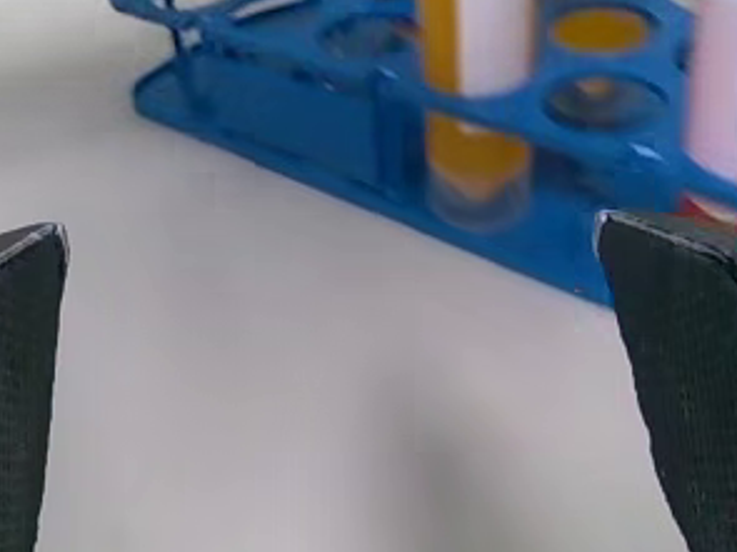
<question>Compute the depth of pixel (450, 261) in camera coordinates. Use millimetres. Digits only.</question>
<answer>258</answer>
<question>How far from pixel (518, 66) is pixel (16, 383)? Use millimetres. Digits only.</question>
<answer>179</answer>
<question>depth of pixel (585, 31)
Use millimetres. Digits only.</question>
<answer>261</answer>
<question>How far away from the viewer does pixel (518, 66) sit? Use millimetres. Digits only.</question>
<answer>237</answer>
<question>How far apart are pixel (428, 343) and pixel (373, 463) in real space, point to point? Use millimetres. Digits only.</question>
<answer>38</answer>
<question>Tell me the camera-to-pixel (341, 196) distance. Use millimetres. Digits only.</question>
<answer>281</answer>
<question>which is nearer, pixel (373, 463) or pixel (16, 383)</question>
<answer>pixel (16, 383)</answer>
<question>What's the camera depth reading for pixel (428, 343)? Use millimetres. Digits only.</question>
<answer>236</answer>
